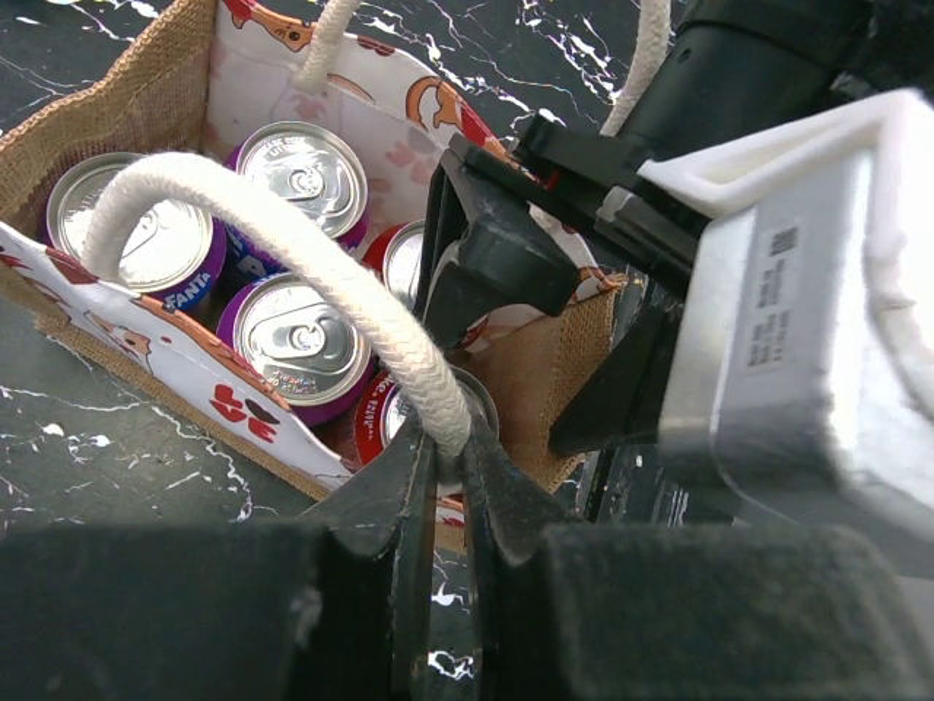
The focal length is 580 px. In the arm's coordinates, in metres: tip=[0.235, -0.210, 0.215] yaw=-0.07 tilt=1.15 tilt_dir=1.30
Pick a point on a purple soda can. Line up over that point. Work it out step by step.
Purple soda can: at (313, 357)
Spot straight below the gripper: (449, 427)
Offset right in the picture ≈ -0.022 m
Offset up in the picture ≈ 0.035 m
Picture right, in the arm's axes = (cos(yaw), sin(yaw)) = (cos(-0.07), sin(-0.07)) = (0.998, -0.070)
Picture up, in the arm's axes = (-sin(yaw), cos(yaw)) = (0.070, 0.998)
Move = offset right × picture right + offset up × picture up = -0.022 × (0.998, -0.070) + 0.035 × (0.070, 0.998) = (-0.020, 0.036) m
Goal = tip + move = (0.235, -0.210) + (-0.020, 0.036) = (0.215, -0.174) m
Length of the move = √((-0.020)² + 0.036²) = 0.041 m
Already lined up (within 0.02 m)? 0.041 ≥ 0.02, so no
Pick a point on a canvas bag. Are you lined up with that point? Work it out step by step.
Canvas bag: at (206, 76)
Spot straight below the gripper: (449, 427)
Offset right in the picture ≈ -0.073 m
Offset up in the picture ≈ 0.153 m
Picture right, in the arm's axes = (cos(yaw), sin(yaw)) = (cos(-0.07), sin(-0.07)) = (0.998, -0.070)
Picture up, in the arm's axes = (-sin(yaw), cos(yaw)) = (0.070, 0.998)
Move = offset right × picture right + offset up × picture up = -0.073 × (0.998, -0.070) + 0.153 × (0.070, 0.998) = (-0.062, 0.158) m
Goal = tip + move = (0.235, -0.210) + (-0.062, 0.158) = (0.173, -0.052) m
Length of the move = √((-0.062)² + 0.158²) = 0.170 m
Lined up (within 0.02 m)? 0.170 ≥ 0.02, so no
